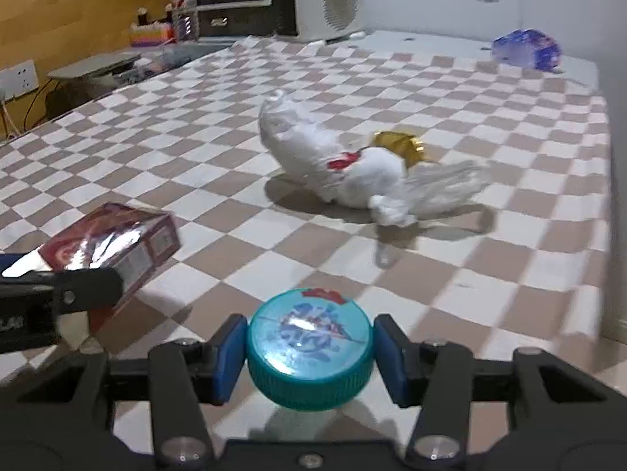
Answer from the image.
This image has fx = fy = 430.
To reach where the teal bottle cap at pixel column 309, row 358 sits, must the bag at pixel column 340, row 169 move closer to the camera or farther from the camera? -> closer
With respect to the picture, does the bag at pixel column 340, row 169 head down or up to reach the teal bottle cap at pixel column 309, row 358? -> down
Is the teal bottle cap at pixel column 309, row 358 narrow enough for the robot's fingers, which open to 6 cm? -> yes
